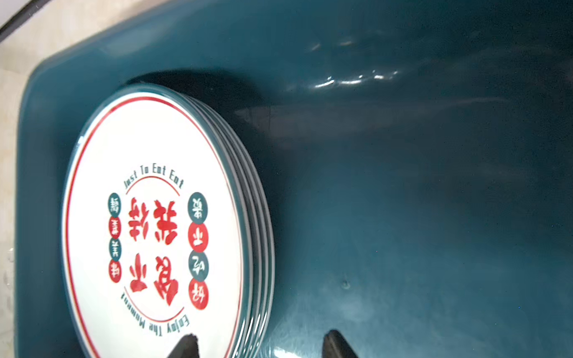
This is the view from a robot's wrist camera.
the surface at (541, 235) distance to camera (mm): 122
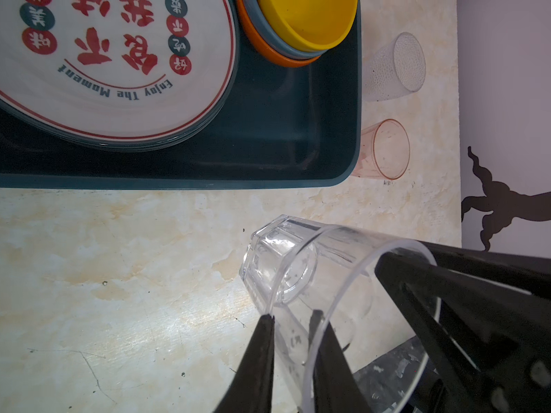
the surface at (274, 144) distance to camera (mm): 294
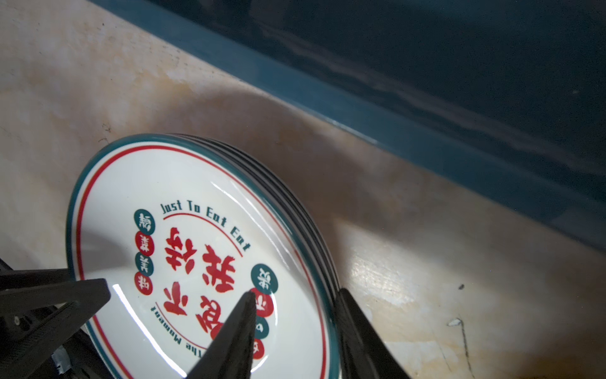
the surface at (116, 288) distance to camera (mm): 166
